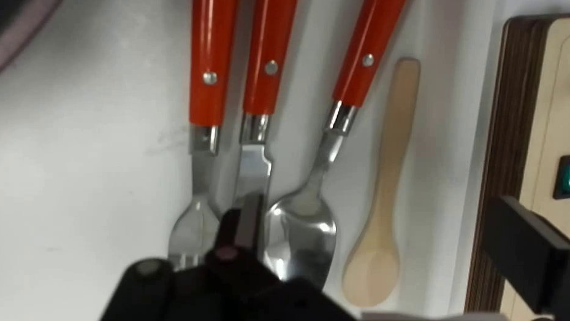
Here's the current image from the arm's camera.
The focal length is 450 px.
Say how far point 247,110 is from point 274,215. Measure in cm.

~5 centimetres

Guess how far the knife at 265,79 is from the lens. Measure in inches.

~7 inches

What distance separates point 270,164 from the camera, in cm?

~20 centimetres

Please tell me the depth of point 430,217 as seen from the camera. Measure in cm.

~21 centimetres

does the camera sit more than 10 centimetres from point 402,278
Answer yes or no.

yes

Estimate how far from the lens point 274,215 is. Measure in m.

~0.21 metres

